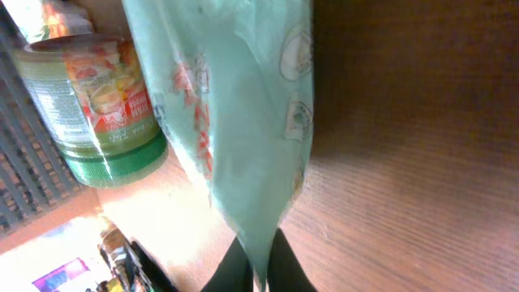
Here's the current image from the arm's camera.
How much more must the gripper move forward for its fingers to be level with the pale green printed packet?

5 mm

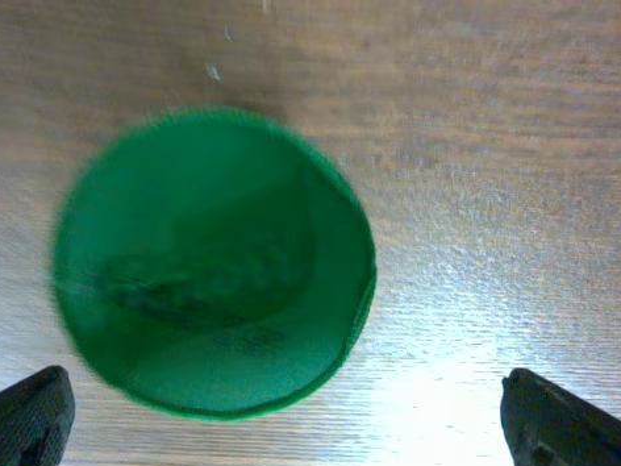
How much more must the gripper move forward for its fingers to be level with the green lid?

9 mm

